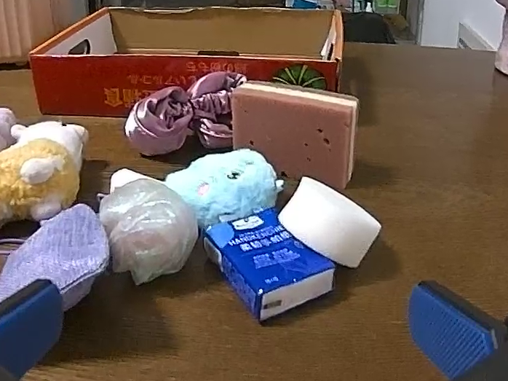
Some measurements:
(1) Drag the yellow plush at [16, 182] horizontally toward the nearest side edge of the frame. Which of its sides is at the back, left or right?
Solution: right
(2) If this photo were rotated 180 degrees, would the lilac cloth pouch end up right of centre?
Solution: yes
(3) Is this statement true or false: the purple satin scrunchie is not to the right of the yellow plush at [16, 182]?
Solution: false
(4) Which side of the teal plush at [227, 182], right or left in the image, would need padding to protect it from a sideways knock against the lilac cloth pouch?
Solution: left
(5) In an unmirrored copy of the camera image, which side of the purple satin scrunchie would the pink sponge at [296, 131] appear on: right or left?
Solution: right
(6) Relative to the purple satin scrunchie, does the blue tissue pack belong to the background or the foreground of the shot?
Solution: the foreground
